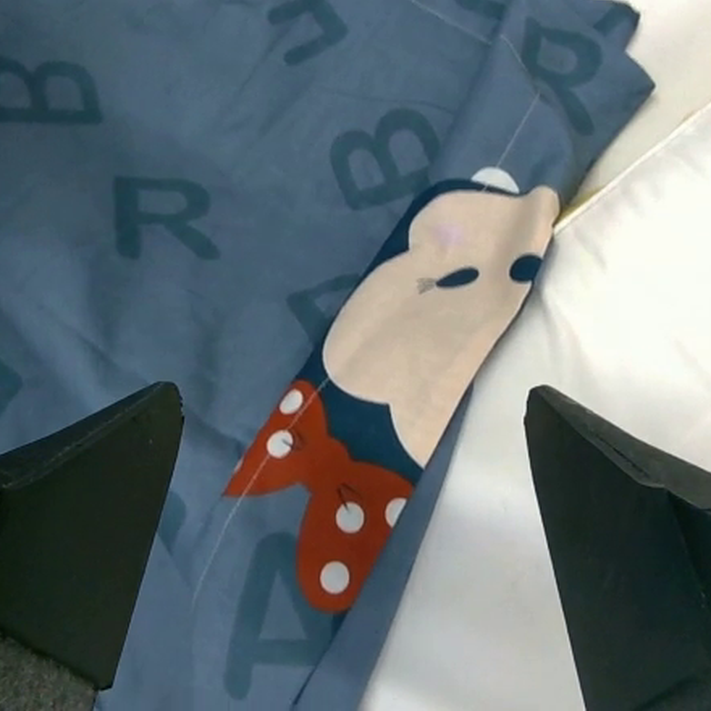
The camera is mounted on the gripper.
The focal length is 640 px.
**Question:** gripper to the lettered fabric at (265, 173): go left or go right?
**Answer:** Left

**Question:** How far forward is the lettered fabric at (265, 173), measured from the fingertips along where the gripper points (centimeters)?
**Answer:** 18.0 cm

